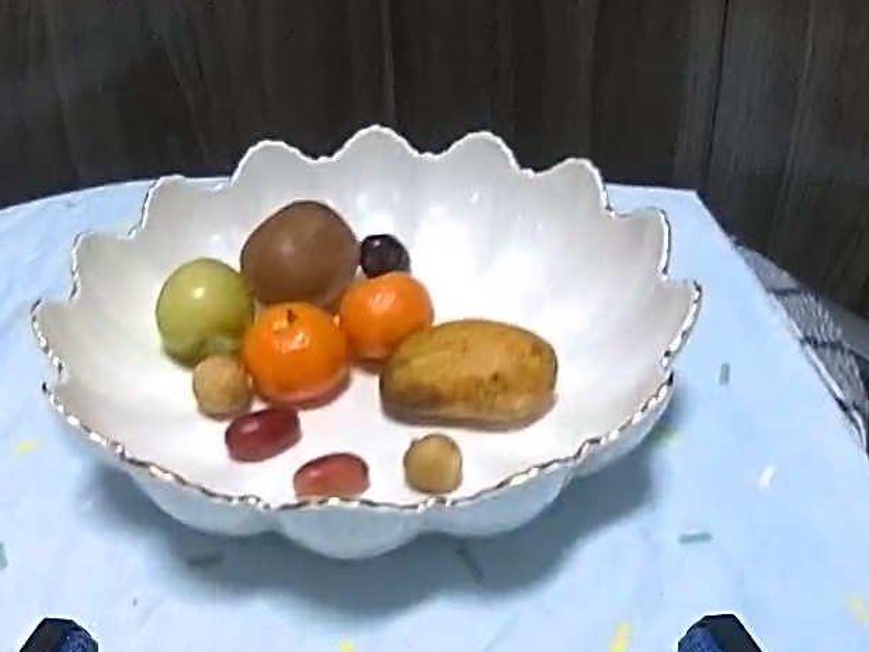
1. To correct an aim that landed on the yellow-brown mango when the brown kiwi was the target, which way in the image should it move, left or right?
left
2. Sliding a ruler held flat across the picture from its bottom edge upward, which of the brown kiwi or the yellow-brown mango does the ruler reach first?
the yellow-brown mango
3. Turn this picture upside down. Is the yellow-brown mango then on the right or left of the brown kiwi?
left
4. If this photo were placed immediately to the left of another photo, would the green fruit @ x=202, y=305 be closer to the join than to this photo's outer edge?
no
